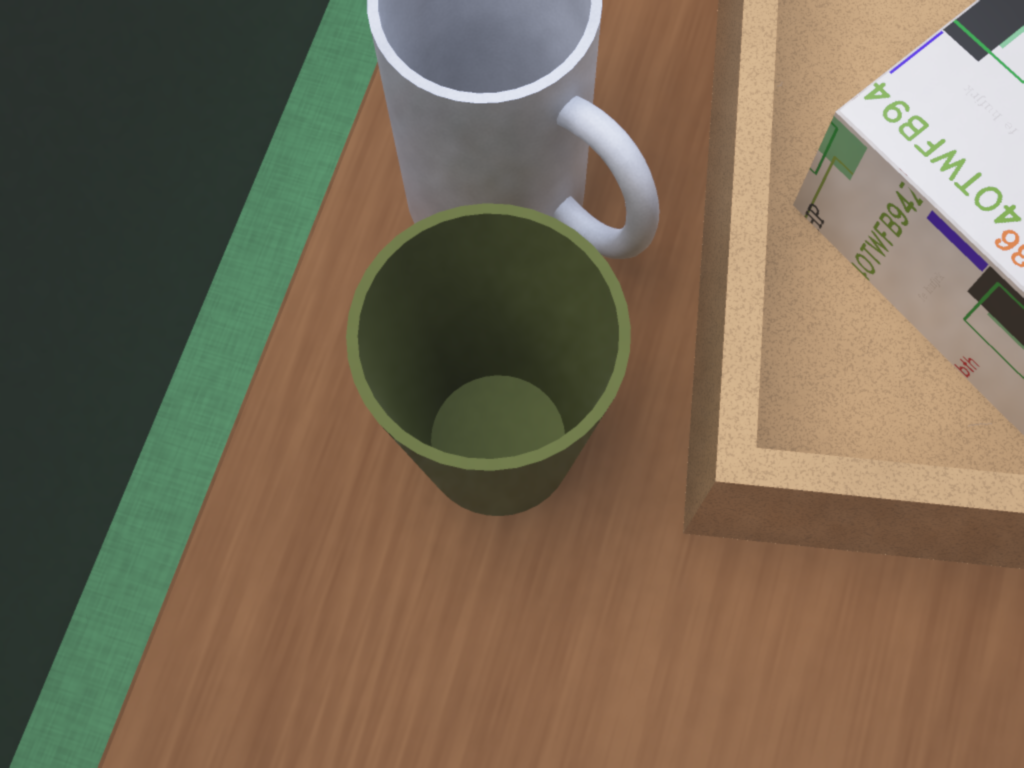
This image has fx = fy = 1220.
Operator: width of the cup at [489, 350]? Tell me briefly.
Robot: Looks like 7.5 centimeters.
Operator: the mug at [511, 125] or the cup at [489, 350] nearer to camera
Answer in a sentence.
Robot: It's the mug.
